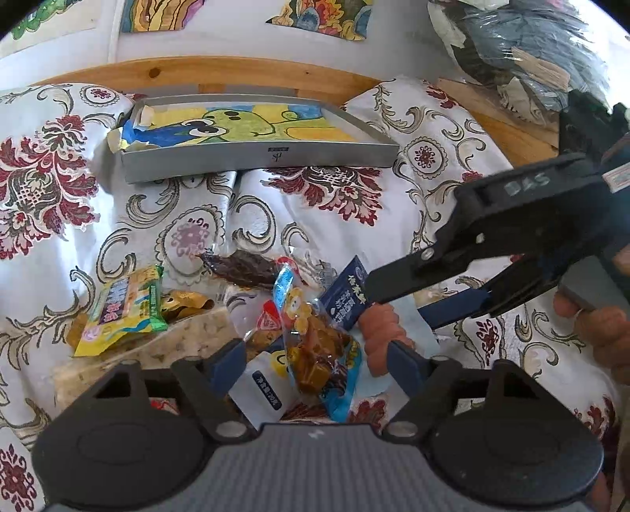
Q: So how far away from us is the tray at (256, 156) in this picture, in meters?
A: 0.292 m
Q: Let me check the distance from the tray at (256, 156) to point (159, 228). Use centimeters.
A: 12.7 cm
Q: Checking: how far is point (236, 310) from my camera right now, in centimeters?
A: 21.6 cm
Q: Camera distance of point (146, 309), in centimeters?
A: 13.9 cm
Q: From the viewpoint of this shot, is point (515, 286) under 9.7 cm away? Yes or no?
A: No
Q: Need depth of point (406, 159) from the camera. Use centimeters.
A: 38.0 cm
